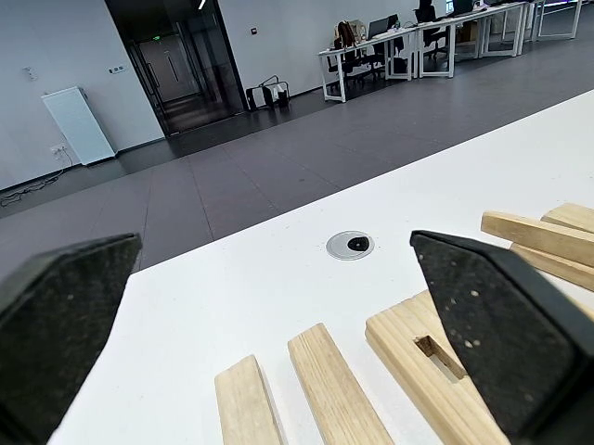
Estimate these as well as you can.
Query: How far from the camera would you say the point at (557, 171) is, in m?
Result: The camera is 0.426m from the point at (557, 171).
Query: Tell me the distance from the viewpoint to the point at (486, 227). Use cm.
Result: About 31.3cm from the camera.
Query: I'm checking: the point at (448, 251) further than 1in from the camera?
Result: Yep.
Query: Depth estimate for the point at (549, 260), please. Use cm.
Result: 25.4cm or so.
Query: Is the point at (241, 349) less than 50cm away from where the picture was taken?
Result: Yep.
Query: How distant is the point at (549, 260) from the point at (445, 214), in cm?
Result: Around 15.5cm.
